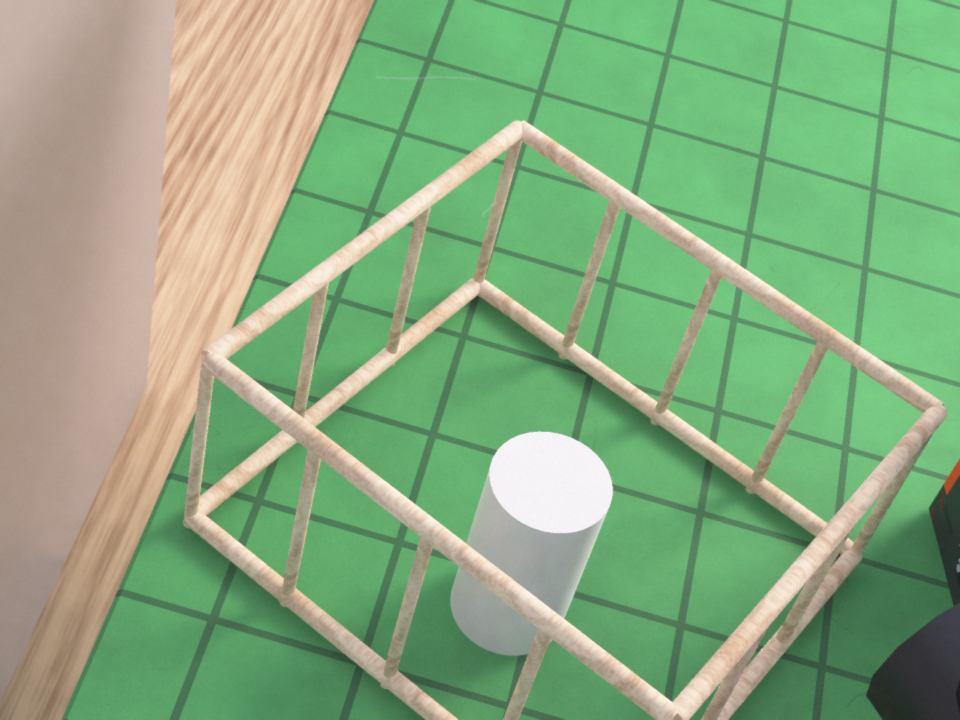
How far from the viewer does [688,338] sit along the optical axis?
2.281ft

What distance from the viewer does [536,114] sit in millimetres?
844

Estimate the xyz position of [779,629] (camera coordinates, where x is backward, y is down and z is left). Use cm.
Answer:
(-67.3, 9.8, -10.9)

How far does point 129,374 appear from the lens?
1.61m

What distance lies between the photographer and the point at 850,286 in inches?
31.80

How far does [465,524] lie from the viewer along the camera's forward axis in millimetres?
685

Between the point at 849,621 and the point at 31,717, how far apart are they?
941 mm

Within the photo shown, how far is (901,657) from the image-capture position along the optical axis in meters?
0.49

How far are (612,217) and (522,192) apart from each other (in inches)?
4.97

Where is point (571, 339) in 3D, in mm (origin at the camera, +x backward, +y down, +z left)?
(-739, -8, -37)

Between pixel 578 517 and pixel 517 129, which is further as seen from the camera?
pixel 517 129

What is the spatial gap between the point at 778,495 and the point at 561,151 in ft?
0.52

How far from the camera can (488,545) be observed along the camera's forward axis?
0.62 meters

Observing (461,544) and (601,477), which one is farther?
(601,477)

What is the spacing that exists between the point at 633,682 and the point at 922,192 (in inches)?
15.58

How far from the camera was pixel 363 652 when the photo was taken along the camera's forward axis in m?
0.63

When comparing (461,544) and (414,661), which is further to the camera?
(414,661)
